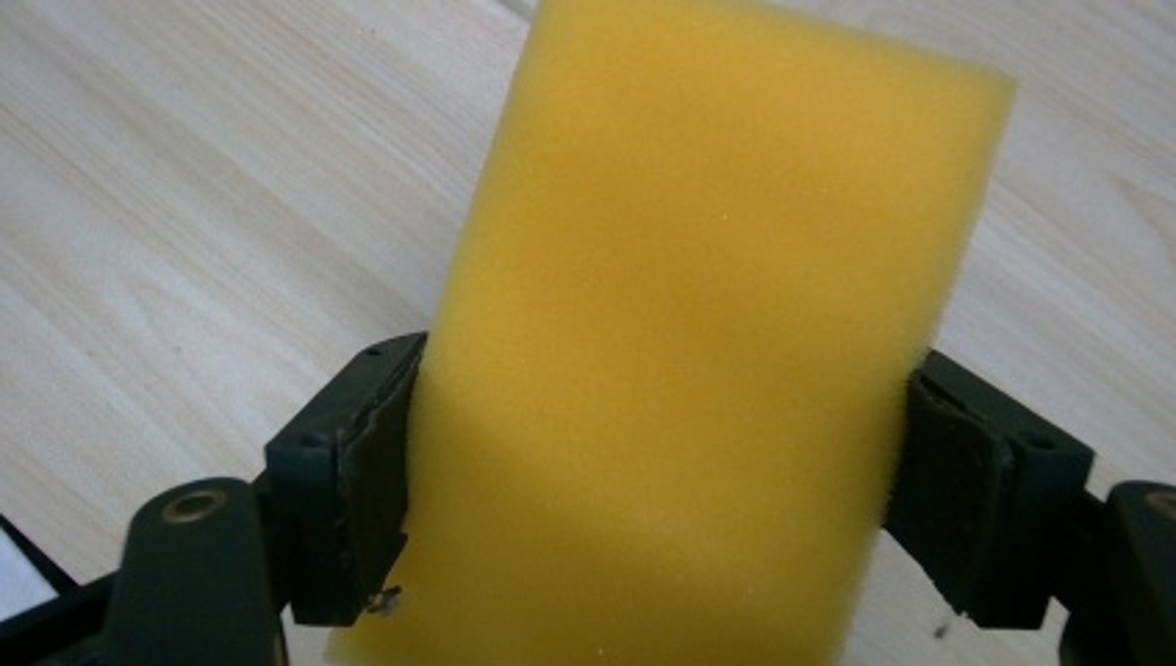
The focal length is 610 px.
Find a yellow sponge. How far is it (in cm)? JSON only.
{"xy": [733, 187], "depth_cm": 7.9}
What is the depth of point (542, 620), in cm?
8.3
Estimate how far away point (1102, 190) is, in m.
0.170
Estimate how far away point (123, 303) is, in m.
0.167
